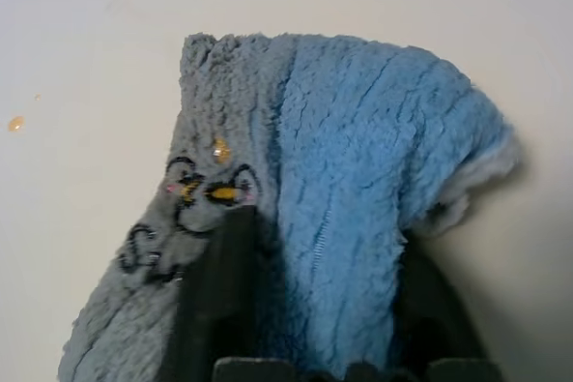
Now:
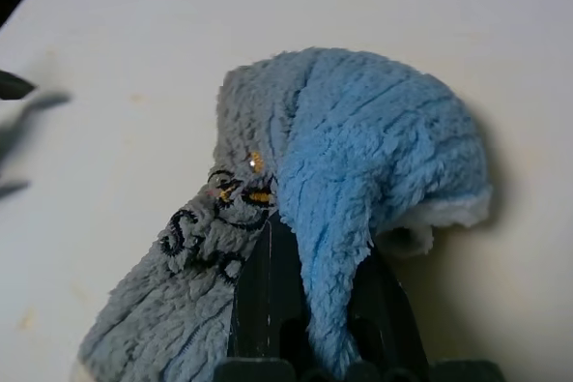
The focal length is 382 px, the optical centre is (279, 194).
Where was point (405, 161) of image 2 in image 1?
moved
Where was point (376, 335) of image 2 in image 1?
on the gripper
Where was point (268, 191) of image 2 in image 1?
moved
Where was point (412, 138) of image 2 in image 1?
moved
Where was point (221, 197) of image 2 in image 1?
moved
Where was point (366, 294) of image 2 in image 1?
on the gripper
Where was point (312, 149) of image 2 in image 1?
moved
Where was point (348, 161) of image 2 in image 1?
moved
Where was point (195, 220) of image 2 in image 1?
moved
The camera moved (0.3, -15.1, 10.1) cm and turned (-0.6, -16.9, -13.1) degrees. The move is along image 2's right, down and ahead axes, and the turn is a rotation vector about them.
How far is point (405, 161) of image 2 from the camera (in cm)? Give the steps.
Match in image 1: it moved, so can't triangulate
Depth ≈ 9.1 cm
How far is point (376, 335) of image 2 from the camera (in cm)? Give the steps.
Match in image 1: it moves with the camera, so can't triangulate
Depth ≈ 7.3 cm
